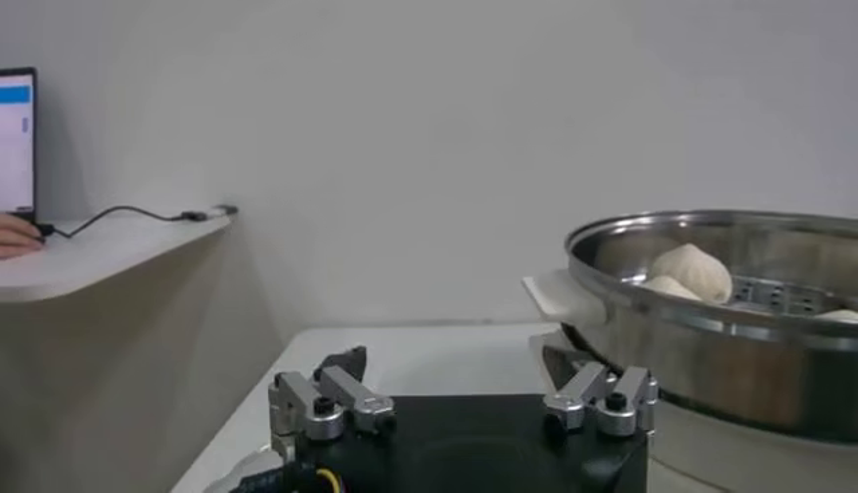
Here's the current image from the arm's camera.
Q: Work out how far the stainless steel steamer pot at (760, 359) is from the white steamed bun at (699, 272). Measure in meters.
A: 0.193 meters
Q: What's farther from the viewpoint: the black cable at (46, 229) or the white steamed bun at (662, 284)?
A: The black cable
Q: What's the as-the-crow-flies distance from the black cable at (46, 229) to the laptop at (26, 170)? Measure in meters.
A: 0.139 meters
